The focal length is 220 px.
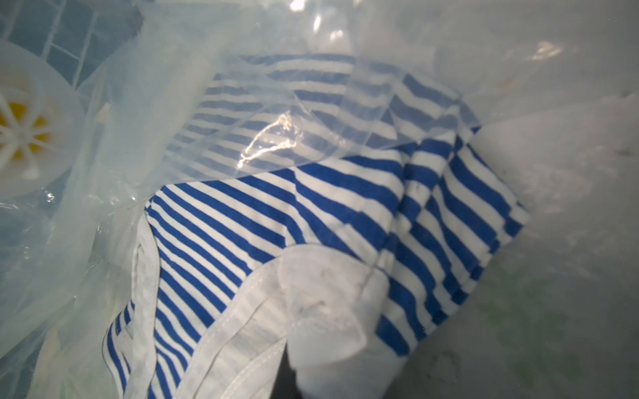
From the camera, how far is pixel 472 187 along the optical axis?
0.089 m

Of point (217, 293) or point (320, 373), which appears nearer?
point (320, 373)

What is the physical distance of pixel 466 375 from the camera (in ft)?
0.264

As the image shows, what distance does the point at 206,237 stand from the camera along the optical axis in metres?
0.143

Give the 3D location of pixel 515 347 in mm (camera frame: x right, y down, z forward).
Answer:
(66, 45, 76)

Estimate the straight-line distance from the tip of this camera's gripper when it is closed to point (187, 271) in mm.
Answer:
105

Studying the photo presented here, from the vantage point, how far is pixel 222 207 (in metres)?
0.138

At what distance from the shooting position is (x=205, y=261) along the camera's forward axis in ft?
0.460

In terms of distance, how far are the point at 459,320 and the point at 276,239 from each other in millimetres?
89

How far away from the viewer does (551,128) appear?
8.0 centimetres

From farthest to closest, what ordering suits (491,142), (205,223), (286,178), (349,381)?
(205,223) > (286,178) > (491,142) > (349,381)

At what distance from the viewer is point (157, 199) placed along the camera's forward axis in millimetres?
184

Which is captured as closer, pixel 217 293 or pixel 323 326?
pixel 323 326

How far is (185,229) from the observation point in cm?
15.6

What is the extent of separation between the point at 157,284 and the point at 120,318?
0.261ft

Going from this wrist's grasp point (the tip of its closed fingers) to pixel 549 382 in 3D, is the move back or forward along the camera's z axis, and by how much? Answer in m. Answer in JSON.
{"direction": "back", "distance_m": 0.025}

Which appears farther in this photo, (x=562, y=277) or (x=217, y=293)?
(x=217, y=293)

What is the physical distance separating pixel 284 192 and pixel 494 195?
91 mm

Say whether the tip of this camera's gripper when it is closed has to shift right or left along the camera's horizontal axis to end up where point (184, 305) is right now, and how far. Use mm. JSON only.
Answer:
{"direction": "left", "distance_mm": 90}

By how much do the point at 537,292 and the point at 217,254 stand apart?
0.148 metres

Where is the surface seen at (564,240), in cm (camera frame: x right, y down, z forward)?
(8.1, 1.1, 7.4)

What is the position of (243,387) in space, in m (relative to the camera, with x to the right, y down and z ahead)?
(-0.042, 0.091, 0.120)

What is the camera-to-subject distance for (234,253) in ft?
0.419

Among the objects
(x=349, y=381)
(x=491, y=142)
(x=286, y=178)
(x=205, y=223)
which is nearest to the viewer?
(x=349, y=381)

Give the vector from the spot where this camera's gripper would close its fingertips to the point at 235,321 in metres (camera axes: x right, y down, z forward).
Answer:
(-0.047, 0.009, 0.027)

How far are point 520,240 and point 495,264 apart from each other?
1.3 centimetres
